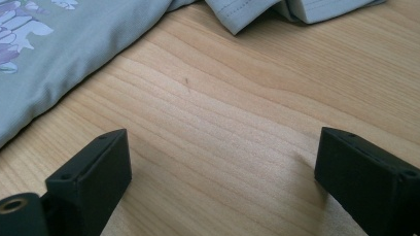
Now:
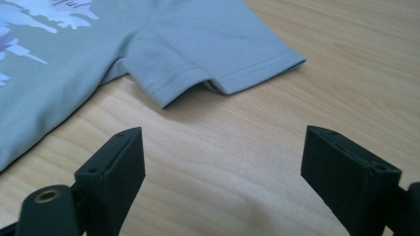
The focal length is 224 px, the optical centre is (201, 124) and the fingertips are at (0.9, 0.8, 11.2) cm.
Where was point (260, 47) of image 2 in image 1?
out of view
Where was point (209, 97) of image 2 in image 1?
[285, 27]
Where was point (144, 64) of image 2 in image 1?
out of view
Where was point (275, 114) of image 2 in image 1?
[362, 47]
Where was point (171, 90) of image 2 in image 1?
[248, 11]
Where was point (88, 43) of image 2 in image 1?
out of view
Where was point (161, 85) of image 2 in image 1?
[236, 6]
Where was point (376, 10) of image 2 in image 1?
out of view
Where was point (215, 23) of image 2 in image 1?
out of view
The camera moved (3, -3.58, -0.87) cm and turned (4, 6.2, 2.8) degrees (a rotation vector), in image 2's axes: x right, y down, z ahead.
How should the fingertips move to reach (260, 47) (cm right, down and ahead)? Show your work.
Same point in image 1: out of view, so can't triangulate
Depth ≈ 19.7 cm
Right of the camera = (x − centre x) × depth / focal length = (260 − 201) × 19.7 / 224 = 5.2 cm
Down from the camera = (y − centre y) × depth / focal length = (47 − 124) × 19.7 / 224 = -6.8 cm
Offset = (right, down, depth) − fingertips = (5.2, -6.8, 19.7) − (0.9, 0.8, 11.2) = (4.3, -7.6, 8.5) cm
Between the fingers? no
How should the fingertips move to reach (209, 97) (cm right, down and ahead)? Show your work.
Same point in image 1: (285, 27)
Lens distortion: small
With the camera's turn undone = (285, 27) rotated by (-4, -6.2, -2.8) degrees = (252, 45)
Disparity in y = 45 − 97 = -52 px
Pixels from centre = 45 − 124 = -79 px
Depth = (focal length × move down − pixels from centre × move ahead) / disparity = (224 × (-3.58) − (-79) × (-0.87)) / (-52) = (-801.92 − 68.73) / (-52) = -870.65 / (-52) = 16.7 cm
Right of the camera = (x − centre x) × depth / focal length = (209 − 201) × 16.7 / 224 = 0.6 cm
Down from the camera = (y − centre y) × depth / focal length = (97 − 124) × 16.7 / 224 = -2.0 cm
Offset = (right, down, depth) − fingertips = (0.6, -2.0, 16.7) − (0.9, 0.8, 11.2) = (-0.3, -2.8, 5.5) cm
Between the fingers? no
